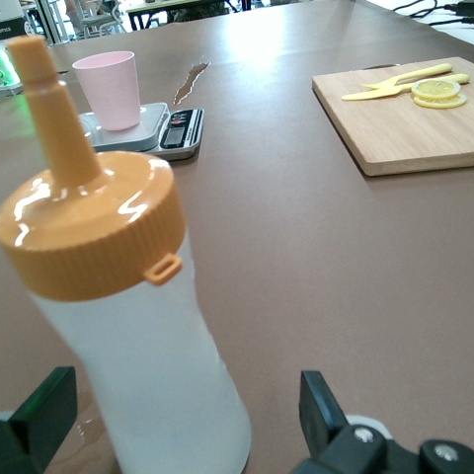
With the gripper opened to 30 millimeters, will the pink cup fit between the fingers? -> no
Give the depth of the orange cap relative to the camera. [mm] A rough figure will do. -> From the lens, the orange cap is about 91 millimeters away.
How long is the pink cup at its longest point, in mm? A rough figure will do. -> The true length of the pink cup, not its pixel size, is 100 millimeters.
